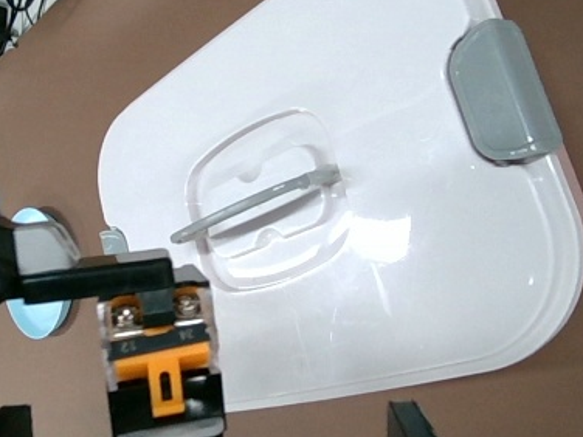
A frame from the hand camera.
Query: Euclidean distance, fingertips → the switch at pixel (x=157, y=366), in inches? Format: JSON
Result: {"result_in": 0.8}
